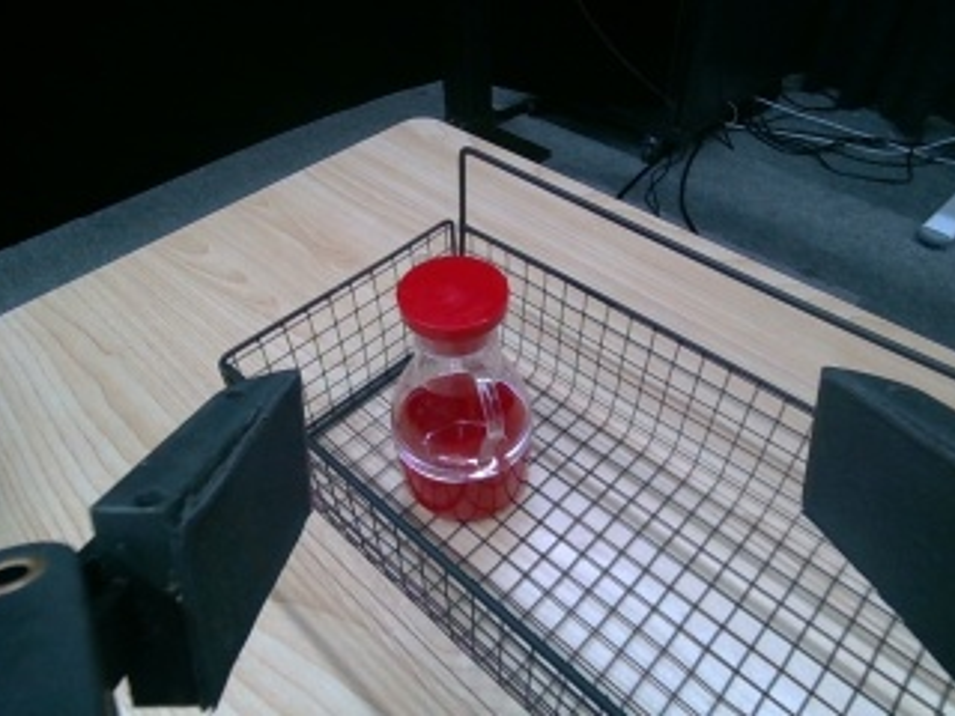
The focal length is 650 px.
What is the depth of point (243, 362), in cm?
38.7
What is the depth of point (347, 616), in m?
0.280
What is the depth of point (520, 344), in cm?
39.1
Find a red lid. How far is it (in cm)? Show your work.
Position in the image: (455, 290)
Opposite edges: (398, 299), (505, 299)
Span in the image = 505 - 398 = 107 px
Physical span: about 4.0 cm
Distance from the camera = focal length * physical span / span in the image = 650 * 4.0 / 107 = 24.3 cm
